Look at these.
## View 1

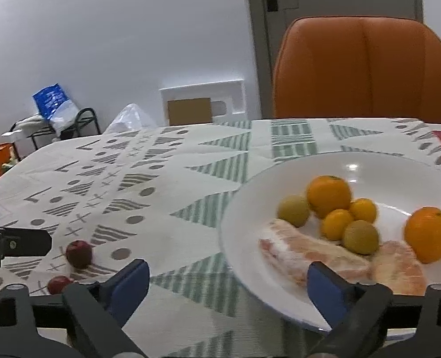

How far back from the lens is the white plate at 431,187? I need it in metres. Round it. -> Around 0.24 m
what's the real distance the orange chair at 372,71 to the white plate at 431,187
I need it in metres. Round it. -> Around 0.54 m
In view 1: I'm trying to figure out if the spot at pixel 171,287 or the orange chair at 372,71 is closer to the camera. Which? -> The spot at pixel 171,287
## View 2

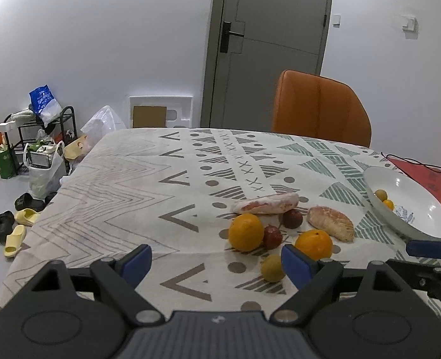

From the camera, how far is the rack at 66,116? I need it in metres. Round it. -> Around 1.43 m
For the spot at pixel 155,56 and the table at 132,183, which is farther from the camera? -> The spot at pixel 155,56
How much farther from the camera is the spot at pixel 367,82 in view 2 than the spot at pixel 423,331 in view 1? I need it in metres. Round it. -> 1.07 m
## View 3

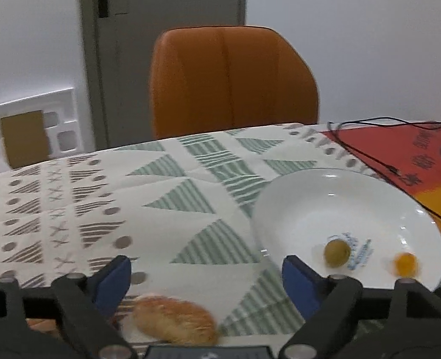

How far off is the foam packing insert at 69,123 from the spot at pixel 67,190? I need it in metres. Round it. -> Around 1.30 m
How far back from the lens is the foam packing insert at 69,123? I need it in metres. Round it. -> Around 1.49 m
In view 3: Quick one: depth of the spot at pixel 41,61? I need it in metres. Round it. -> Around 1.31 m
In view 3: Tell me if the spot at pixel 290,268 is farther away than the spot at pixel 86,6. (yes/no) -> No
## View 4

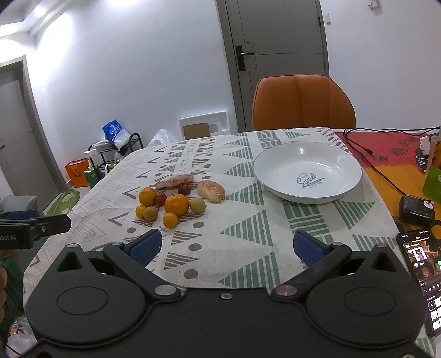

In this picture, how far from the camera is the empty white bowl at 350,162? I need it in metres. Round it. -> Around 0.34 m
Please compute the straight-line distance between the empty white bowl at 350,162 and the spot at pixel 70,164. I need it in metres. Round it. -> Around 2.81 m
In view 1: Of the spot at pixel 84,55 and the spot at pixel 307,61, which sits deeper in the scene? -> The spot at pixel 84,55
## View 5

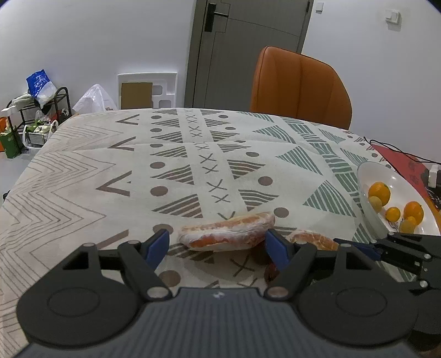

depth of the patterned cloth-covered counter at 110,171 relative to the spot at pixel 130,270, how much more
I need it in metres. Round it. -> Around 0.15 m
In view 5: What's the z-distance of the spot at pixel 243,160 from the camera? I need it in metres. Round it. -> Around 0.26 m
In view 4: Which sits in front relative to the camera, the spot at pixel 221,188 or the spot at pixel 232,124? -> The spot at pixel 221,188
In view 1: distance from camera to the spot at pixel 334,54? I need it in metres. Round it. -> Around 0.67 m
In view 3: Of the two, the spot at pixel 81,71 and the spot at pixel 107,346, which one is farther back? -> The spot at pixel 81,71
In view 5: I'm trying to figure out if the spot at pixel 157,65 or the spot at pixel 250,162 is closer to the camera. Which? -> The spot at pixel 250,162
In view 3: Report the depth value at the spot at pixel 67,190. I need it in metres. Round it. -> Around 0.38 m
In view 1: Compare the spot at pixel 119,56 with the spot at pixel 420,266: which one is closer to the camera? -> The spot at pixel 420,266
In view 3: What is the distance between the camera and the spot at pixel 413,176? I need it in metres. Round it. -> Around 0.45 m
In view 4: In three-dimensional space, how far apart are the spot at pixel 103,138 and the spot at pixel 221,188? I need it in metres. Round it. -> Around 2.18 m
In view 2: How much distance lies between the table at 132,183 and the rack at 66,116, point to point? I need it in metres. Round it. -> Around 1.58 m
